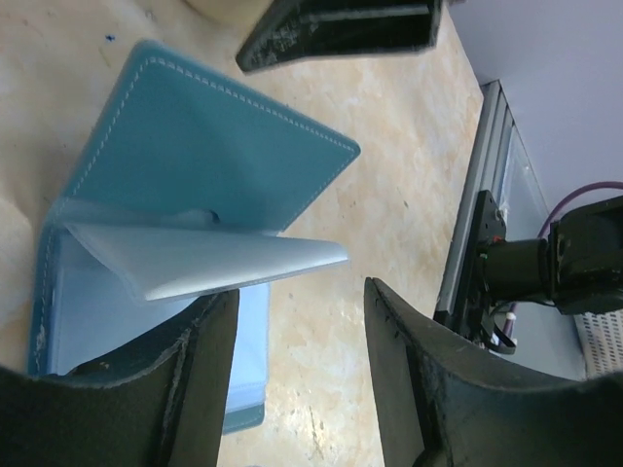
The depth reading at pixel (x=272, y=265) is 14.3 cm.
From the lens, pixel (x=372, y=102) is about 33.0 cm away.
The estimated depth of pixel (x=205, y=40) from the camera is 21.0 cm.
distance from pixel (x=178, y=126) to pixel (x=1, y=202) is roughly 6.4 cm
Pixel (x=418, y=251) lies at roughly 36.0 cm from the camera.
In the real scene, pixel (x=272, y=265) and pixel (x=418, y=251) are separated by 24.1 cm, point to point.
